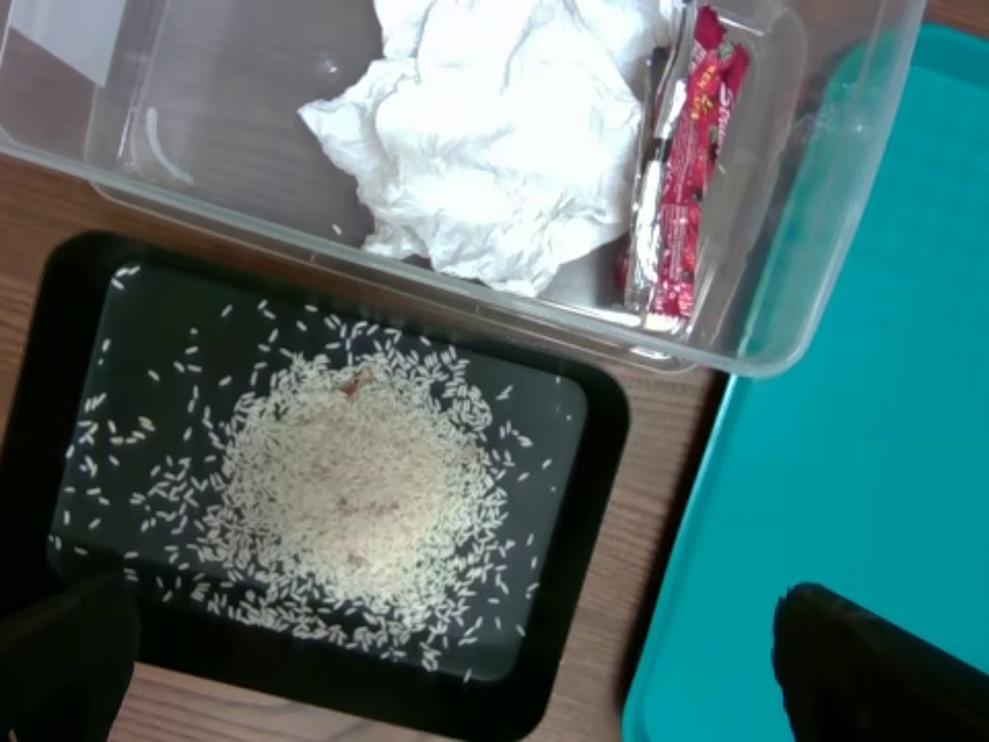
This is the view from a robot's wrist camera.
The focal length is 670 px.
Along where the gripper points, the separation between its tips and the teal tray at (907, 481) is 21.8 centimetres.
The gap from the gripper tips to the black tray at (184, 301) is around 28.1 centimetres.
The lateral shift required before the jaws line up with the teal tray at (907, 481) is 23.6 centimetres to the right.
